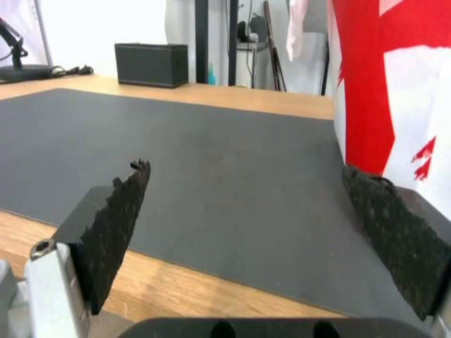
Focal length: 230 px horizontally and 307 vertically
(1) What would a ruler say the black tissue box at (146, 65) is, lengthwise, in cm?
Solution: 23.0 cm.
